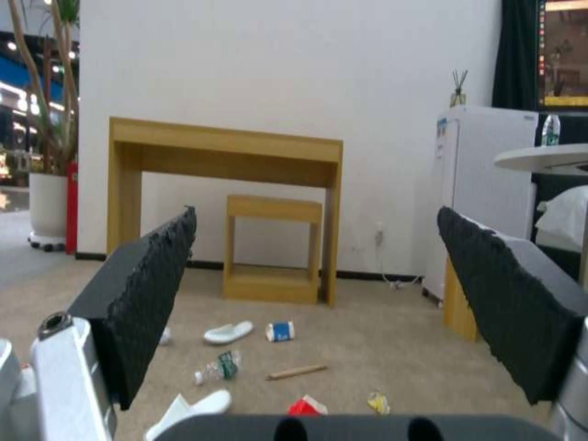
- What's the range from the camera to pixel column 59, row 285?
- Approximately 171.4 cm
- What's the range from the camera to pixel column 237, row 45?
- Approximately 222.4 cm
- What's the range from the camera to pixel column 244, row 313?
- Approximately 157.6 cm
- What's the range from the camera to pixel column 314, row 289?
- Approximately 178.9 cm
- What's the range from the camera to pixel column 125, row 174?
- Approximately 177.5 cm
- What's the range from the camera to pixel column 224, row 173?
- Approximately 202.5 cm
